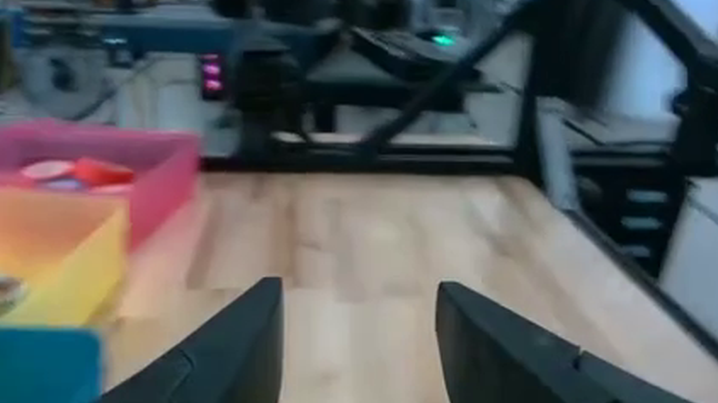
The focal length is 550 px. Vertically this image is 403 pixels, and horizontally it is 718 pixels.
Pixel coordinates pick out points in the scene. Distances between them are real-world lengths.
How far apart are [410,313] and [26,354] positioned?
0.277 metres

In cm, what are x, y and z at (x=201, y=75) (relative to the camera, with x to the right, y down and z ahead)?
(-20.0, -15.9, 68.3)

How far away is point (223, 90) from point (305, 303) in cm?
32.9

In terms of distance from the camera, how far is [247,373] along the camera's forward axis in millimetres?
73

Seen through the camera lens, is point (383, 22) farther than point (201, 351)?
Yes

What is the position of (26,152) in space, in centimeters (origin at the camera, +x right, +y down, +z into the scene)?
(-41.7, -6.2, 65.3)

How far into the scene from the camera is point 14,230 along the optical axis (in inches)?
18.37

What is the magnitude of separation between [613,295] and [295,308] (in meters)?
0.273

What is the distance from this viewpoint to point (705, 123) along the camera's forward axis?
0.807 metres

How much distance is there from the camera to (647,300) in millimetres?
487

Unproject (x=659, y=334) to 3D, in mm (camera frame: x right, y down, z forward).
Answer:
(230, 102, 442)

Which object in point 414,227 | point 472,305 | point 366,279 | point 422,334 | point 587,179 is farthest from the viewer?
point 587,179

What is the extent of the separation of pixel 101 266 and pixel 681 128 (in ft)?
2.580

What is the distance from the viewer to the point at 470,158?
2.488ft

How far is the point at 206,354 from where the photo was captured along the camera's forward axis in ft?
0.238

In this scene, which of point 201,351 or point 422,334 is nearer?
point 201,351

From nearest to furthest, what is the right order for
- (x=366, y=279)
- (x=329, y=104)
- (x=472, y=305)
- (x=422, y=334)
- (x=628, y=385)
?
(x=628, y=385), (x=472, y=305), (x=422, y=334), (x=366, y=279), (x=329, y=104)

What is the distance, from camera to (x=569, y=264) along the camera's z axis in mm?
538

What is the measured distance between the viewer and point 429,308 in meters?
0.459

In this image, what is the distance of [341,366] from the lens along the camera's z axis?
0.388 m

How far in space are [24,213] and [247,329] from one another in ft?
1.545

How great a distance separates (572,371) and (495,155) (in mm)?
721

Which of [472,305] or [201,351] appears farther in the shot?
[472,305]
